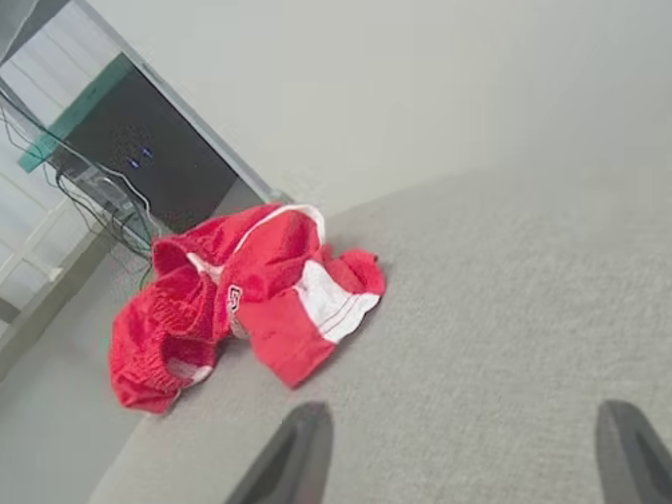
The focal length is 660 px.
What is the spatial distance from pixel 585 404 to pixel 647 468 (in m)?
0.165

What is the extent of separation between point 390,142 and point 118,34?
17.82 inches

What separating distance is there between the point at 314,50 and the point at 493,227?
1.960ft

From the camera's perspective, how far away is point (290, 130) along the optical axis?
3.546 feet

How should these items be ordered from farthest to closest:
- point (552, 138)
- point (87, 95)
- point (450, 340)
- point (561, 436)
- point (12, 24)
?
point (87, 95)
point (12, 24)
point (552, 138)
point (450, 340)
point (561, 436)

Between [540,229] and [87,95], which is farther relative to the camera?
[87,95]

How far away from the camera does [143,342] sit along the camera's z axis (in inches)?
20.82

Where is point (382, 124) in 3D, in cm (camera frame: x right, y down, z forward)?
(6.7, -17.5, 96.3)

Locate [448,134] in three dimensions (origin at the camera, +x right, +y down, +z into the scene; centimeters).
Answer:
(15.1, -15.6, 90.6)

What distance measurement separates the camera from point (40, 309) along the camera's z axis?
2728mm

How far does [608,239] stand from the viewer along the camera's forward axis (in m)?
0.304

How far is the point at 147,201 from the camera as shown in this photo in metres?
2.028

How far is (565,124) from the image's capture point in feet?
2.573

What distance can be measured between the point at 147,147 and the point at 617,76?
1.598m

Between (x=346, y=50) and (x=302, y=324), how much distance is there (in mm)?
576

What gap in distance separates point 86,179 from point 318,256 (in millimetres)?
1733

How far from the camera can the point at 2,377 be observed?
2.697m

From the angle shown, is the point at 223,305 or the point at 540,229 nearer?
the point at 540,229

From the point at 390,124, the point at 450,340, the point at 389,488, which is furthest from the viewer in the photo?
the point at 390,124

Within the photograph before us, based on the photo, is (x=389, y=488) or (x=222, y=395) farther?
(x=222, y=395)

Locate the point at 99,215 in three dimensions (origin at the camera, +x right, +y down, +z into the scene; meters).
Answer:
(-0.693, -0.095, 2.148)

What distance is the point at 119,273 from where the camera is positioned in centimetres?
266.6

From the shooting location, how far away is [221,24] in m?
0.980
